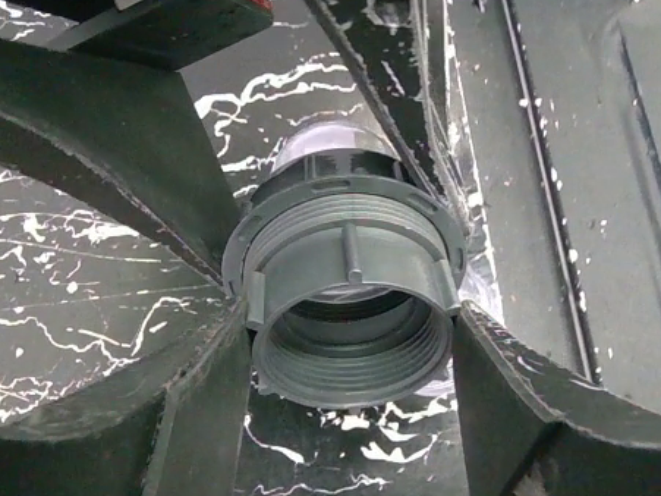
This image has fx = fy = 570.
Question: Taking 30 centimetres as the threshold, is the grey threaded tube at (351, 310) beyond it from the camera? (Y/N)
Answer: N

Question: What is the distance between the camera and the point at (131, 68)? Report lengths in cm.
Answer: Its depth is about 16 centimetres.

Question: How far from the camera would you say the point at (153, 131) is? Report lengths in cm.
Answer: Depth: 16 centimetres.

Question: Based on this photo, what's the distance between the grey threaded tube at (351, 310) and the point at (153, 131)? Report lengths in cm.
Answer: roughly 7 centimetres

